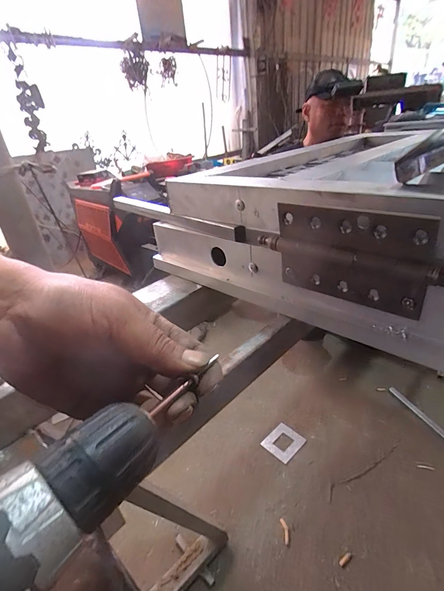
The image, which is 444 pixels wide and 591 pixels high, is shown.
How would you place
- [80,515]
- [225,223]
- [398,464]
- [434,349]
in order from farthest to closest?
[398,464] → [225,223] → [434,349] → [80,515]

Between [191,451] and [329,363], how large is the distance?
734 millimetres

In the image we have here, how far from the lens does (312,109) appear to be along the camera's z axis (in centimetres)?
149.8

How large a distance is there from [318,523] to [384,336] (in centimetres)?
86.9

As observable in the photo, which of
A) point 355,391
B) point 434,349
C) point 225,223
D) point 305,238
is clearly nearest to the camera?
point 434,349

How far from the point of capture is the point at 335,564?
0.834m

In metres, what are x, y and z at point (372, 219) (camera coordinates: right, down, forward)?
(0.132, -0.067, 0.281)

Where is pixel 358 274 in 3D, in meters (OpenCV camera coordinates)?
(0.134, -0.020, 0.316)

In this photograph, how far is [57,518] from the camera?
0.117 meters

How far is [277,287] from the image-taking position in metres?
0.401

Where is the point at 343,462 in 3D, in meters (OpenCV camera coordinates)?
(0.403, 0.552, 1.065)

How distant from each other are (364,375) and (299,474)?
56.4 centimetres

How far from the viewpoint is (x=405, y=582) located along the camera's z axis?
0.775m

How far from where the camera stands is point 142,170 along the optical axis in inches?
98.01

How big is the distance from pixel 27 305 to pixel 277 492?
1.067m

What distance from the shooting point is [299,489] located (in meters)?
1.015

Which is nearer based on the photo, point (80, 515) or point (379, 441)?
point (80, 515)

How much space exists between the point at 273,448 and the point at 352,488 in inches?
10.61

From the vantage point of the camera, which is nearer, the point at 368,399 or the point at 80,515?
the point at 80,515

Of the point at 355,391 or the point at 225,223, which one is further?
the point at 355,391

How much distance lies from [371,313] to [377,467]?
3.134ft

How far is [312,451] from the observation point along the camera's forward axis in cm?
111.7

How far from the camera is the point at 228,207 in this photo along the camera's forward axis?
415 mm
